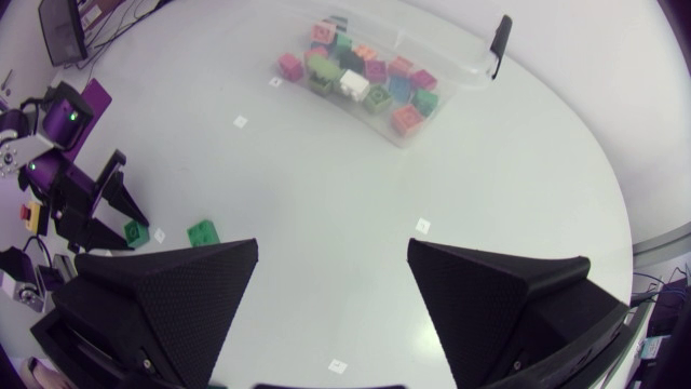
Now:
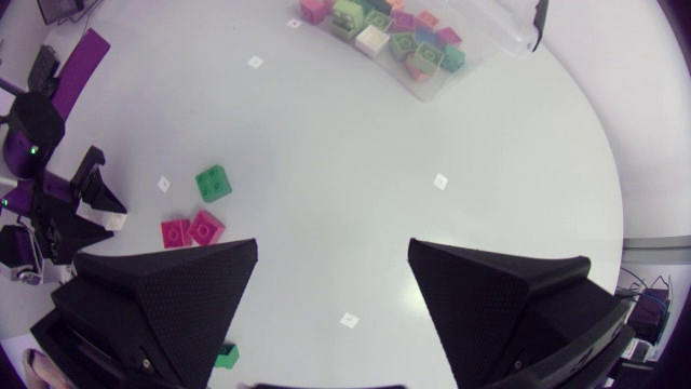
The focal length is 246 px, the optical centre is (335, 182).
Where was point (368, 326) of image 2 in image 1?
[358, 371]
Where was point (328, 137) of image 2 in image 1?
[309, 191]
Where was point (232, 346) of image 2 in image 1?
[223, 387]
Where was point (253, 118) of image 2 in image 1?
[239, 175]
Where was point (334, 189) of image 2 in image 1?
[316, 241]
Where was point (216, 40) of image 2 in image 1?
[205, 99]
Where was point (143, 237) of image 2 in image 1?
hidden
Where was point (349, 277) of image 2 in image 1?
[335, 324]
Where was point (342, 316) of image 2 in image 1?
[330, 361]
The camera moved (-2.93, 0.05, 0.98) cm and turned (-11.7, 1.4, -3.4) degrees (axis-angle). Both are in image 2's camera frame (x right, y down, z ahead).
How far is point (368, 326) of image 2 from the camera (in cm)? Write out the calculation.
In image 1: (358, 371)
Lens distortion: too large to triangulate
Depth by eye ≈ 25.1 cm
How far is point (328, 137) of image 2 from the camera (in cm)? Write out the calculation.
In image 1: (309, 191)
Lens distortion: small
With the camera's turn undone = (309, 191) rotated by (11.7, -1.4, 3.4) degrees = (303, 139)
Shift in x = 303 − 328 = -25 px
Pixels from centre = 303 − 335 = -32 px
Depth = (focal length × move right − pixels from centre × move ahead) / shift = (246 × (-2.93) − (-32) × 0.98) / (-25) = (-720.78 − (-31.36)) / (-25) = -689.42 / (-25) = 27.6 cm
